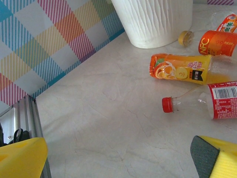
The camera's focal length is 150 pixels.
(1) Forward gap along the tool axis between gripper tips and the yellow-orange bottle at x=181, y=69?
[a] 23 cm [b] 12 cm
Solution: [a] 23 cm
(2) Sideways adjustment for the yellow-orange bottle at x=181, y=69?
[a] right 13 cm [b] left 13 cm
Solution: [a] right 13 cm
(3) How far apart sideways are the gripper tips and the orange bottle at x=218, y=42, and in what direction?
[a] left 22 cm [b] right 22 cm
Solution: [b] right 22 cm
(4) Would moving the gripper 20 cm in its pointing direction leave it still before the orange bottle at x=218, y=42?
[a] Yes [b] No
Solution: [a] Yes
